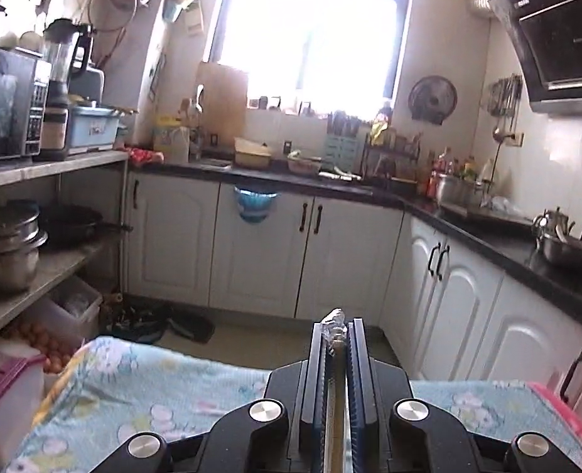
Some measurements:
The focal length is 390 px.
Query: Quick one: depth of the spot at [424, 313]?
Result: 4.4 feet
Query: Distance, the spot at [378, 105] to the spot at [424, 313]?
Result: 4.4 feet
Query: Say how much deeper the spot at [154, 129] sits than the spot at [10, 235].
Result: 3.9 feet
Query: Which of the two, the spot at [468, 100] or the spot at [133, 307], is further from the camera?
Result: The spot at [468, 100]
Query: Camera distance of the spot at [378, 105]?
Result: 7.1 feet
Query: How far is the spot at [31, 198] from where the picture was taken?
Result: 4.5 feet
